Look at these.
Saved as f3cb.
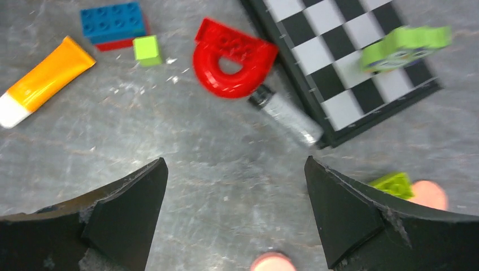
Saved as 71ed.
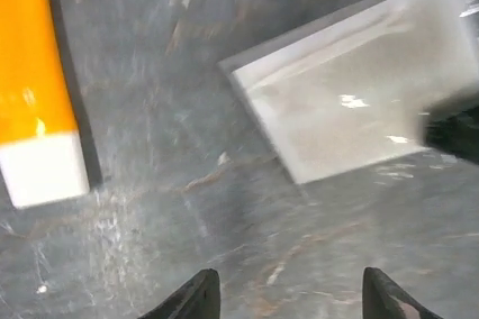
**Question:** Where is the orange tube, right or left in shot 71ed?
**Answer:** left

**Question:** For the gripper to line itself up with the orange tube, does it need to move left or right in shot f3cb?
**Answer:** left

